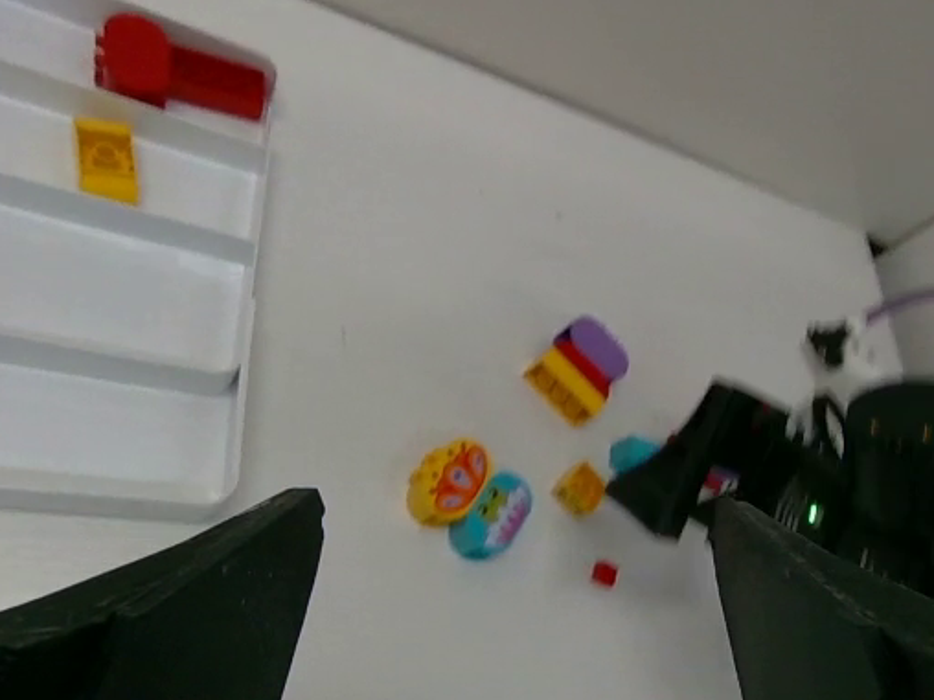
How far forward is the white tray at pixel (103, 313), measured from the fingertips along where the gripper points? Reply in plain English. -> Something like 9.7 inches.
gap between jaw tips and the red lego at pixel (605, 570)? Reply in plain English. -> Looks like 16.7 inches.
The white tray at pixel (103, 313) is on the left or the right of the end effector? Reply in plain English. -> Left, judging by the image.
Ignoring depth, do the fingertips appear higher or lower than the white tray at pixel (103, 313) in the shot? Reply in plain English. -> In the shot, the fingertips appear lower than the white tray at pixel (103, 313).
